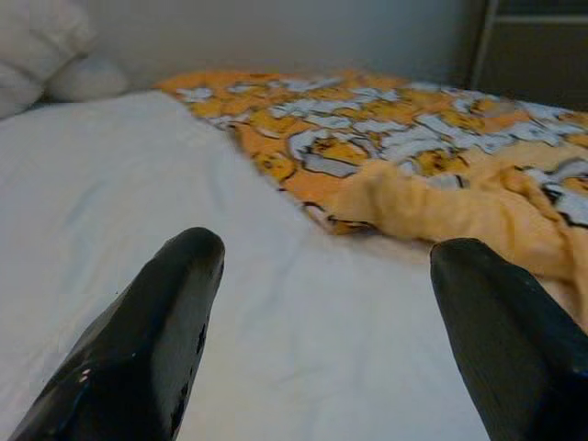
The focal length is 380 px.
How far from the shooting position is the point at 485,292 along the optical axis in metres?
0.08

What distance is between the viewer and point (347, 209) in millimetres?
424

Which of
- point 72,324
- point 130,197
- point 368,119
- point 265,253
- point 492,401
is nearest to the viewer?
point 492,401

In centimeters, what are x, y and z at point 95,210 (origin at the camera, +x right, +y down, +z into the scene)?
(-26.5, -1.6, 49.2)

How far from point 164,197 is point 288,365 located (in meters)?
0.33

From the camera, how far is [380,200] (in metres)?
0.41

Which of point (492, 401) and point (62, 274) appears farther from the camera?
point (62, 274)

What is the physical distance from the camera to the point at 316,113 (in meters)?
0.87

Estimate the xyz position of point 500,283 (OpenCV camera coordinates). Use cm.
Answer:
(4.1, 1.2, 7.6)

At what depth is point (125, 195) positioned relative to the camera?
53.2 cm

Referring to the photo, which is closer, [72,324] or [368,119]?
[72,324]

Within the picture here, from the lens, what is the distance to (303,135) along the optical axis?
0.72m

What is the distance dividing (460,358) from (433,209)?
1.098 feet

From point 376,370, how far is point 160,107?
0.85m

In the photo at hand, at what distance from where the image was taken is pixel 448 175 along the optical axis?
493mm

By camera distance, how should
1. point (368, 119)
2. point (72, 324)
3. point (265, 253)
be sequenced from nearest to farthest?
1. point (72, 324)
2. point (265, 253)
3. point (368, 119)

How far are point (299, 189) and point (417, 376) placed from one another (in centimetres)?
31.0

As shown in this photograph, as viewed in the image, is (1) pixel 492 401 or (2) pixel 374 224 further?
(2) pixel 374 224

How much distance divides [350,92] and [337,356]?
932 mm

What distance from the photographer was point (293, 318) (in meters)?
0.34

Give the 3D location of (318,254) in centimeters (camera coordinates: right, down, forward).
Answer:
(2.2, 3.4, 41.2)

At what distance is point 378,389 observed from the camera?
11.07 inches

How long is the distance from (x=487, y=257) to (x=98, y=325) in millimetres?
81
